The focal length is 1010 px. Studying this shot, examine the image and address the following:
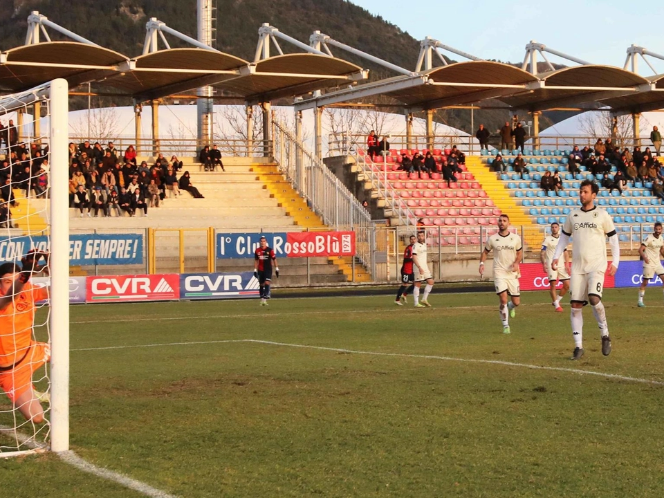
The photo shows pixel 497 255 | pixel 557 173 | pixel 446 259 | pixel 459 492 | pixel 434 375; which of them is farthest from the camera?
pixel 557 173

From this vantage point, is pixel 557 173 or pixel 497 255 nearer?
pixel 497 255

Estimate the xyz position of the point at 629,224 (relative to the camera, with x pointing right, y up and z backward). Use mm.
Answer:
(11607, 959, -39390)

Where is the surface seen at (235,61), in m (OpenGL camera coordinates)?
(-3.66, 7.10, -38.30)

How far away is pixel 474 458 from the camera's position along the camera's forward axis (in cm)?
753

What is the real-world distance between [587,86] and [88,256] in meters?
23.8

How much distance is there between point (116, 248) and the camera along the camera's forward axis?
1278 inches

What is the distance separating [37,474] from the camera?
744 cm

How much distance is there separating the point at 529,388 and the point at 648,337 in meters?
6.17

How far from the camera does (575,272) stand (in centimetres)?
1367

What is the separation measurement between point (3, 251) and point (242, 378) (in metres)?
20.3

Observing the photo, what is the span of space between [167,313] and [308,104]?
2133 cm

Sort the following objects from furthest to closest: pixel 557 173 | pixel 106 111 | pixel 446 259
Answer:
1. pixel 106 111
2. pixel 557 173
3. pixel 446 259

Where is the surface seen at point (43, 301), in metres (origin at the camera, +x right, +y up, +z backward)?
(-2.81, -0.51, -9.82)

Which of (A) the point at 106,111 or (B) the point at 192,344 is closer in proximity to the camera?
(B) the point at 192,344

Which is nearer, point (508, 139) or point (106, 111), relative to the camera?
point (508, 139)

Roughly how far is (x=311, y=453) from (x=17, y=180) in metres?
25.1

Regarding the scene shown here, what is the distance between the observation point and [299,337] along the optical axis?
58.6ft

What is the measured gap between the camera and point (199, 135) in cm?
4681

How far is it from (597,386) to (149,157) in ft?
111

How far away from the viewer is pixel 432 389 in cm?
1090

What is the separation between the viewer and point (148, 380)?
1242 cm

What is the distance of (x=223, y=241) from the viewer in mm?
34140
